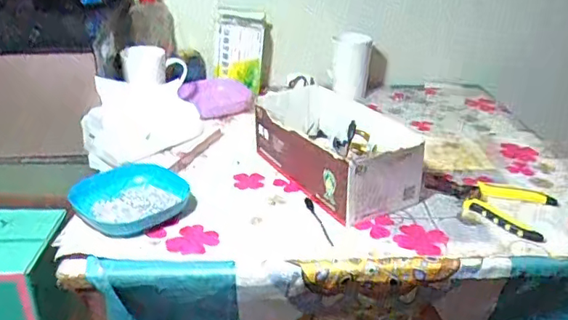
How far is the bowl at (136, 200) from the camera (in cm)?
73.4
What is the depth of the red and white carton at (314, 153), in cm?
81.5
